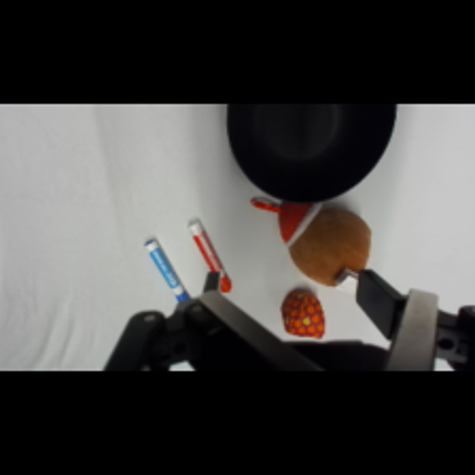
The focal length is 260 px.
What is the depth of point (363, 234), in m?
0.311
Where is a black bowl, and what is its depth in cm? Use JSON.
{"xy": [293, 151], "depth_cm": 33.7}
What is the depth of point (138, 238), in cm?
38.7
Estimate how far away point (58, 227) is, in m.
0.383
